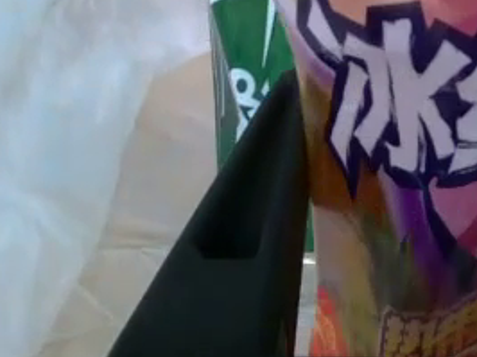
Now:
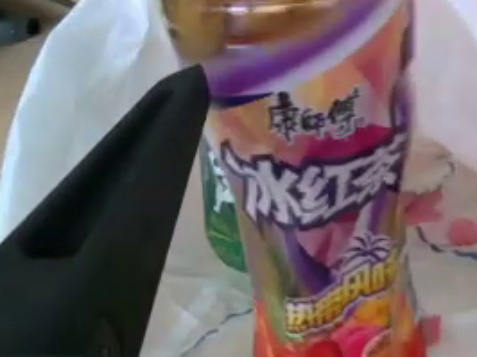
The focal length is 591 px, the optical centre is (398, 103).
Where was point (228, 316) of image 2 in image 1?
hidden
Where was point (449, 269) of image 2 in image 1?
out of view
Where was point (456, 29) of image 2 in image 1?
out of view
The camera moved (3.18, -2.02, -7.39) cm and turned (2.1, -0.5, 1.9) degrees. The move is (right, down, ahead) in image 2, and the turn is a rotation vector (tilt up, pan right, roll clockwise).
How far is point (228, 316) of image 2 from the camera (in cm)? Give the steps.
Match in image 1: hidden, so can't triangulate
Depth ≈ 25.0 cm
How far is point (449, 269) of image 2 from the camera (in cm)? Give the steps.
Match in image 1: out of view, so can't triangulate
Depth ≈ 27.2 cm
